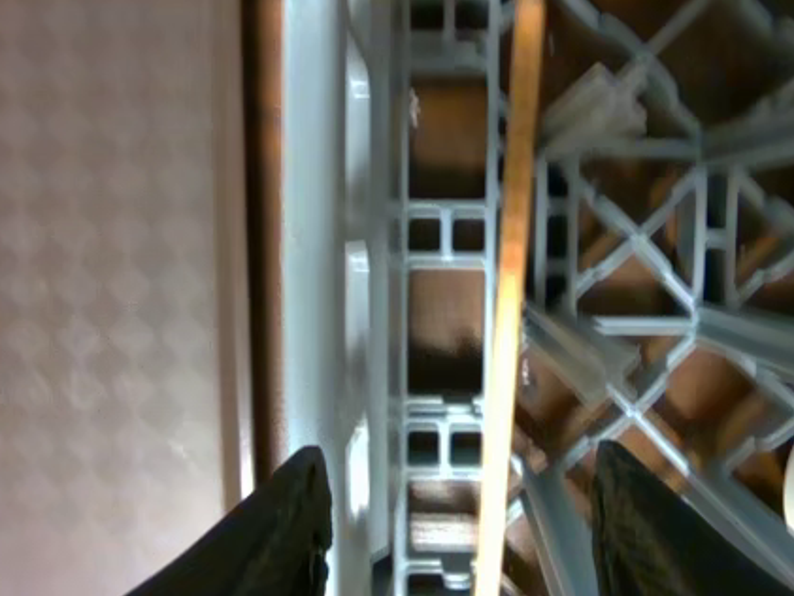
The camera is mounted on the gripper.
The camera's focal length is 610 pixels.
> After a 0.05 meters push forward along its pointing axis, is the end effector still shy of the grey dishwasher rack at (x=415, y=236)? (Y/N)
Y.
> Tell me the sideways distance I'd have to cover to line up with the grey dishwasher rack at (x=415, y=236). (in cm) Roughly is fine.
Left 1 centimeter.
